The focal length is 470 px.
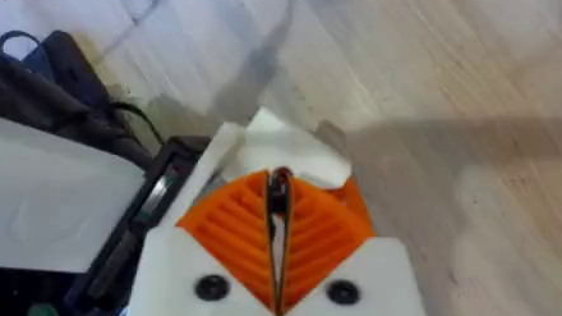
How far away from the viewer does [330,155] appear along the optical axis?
22.5cm

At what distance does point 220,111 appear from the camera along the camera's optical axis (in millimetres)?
412

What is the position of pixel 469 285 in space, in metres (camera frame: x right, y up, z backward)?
(0.151, -0.103, -0.377)

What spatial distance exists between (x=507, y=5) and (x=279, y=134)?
0.24 meters

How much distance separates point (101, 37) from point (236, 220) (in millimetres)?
351

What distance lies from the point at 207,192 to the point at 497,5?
276mm

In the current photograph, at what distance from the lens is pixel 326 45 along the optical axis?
0.39 metres

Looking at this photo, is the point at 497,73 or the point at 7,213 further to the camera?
the point at 497,73

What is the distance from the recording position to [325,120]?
39.3 cm

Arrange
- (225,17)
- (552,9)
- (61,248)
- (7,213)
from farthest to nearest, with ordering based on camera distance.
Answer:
(225,17) → (552,9) → (61,248) → (7,213)

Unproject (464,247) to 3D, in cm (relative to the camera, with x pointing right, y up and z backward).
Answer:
(14.6, -7.2, -37.6)

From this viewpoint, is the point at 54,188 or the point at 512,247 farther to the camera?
the point at 512,247

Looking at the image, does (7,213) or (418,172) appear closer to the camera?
(7,213)

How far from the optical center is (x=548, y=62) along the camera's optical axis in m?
0.35

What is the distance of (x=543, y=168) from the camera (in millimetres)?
360

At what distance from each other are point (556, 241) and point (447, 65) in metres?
0.16

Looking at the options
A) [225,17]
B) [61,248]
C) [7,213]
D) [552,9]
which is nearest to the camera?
[7,213]

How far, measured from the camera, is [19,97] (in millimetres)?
229

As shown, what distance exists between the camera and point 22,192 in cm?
17.5

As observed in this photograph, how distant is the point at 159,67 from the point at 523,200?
0.32m

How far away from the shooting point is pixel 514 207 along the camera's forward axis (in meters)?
0.37

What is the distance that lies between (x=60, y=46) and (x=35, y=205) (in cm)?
29.6

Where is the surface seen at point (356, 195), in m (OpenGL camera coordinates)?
(0.038, -0.019, -0.236)
